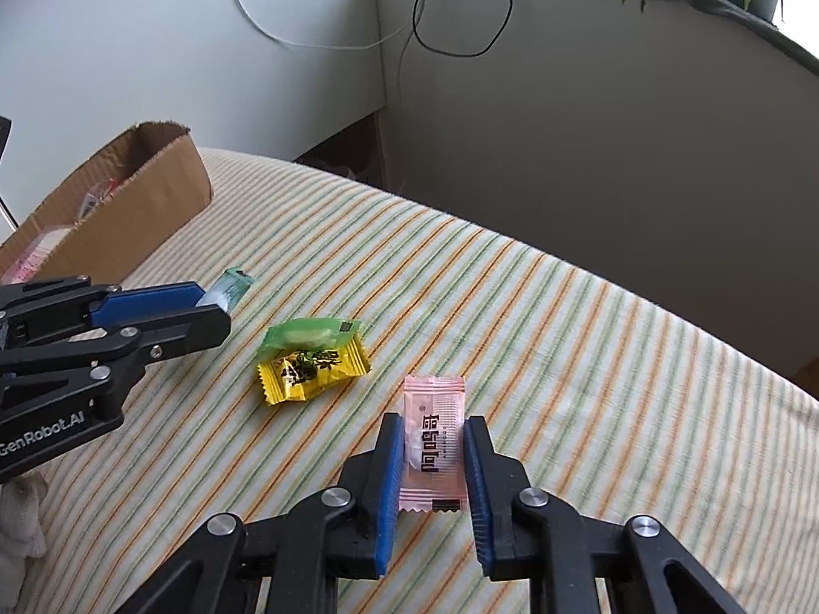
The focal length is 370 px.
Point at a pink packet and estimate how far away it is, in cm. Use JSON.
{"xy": [433, 401], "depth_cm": 12.9}
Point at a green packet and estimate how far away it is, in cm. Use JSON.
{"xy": [299, 333], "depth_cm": 15.6}
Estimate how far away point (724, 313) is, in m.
0.494
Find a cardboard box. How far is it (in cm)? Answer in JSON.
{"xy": [155, 161], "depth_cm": 17.5}
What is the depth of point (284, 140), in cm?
48.2
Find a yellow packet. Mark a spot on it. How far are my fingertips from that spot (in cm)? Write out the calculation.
Where the fingertips would meet: at (432, 435), depth ≈ 12.9 cm
Yellow packet: at (299, 374), depth ≈ 14.7 cm
Forward = object depth − fingertip depth = 14.7 − 12.9 = 1.8 cm
Right of the fingertips ≈ -5.5 cm
Down from the fingertips ≈ -1.9 cm
Straight-line distance = √(forward² + right² + down²) = √(1.8² + (-5.5)² + (-1.9)²) = 6.1 cm
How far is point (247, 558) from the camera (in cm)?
6.1
